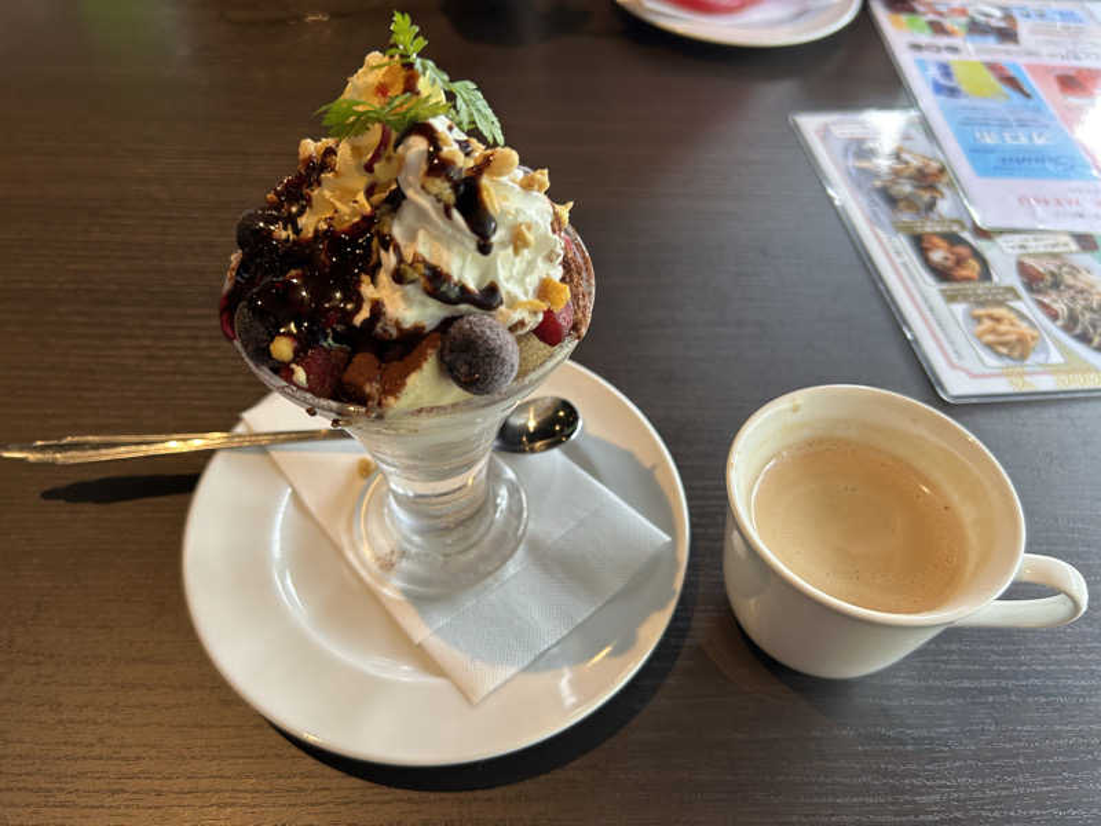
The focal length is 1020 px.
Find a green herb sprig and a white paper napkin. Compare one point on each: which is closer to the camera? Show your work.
Green herb sprig: pixel (410, 102), depth ≈ 27.3 cm
White paper napkin: pixel (522, 588), depth ≈ 32.3 cm
Comparison: 27.3 < 32.3
Closer to the camera: green herb sprig
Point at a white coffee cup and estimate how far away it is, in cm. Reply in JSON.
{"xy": [858, 627], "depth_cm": 27.2}
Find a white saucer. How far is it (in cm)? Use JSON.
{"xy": [357, 643], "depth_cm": 31.0}
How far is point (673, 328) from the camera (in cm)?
41.8
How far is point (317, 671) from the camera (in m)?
0.299
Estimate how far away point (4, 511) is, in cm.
34.7
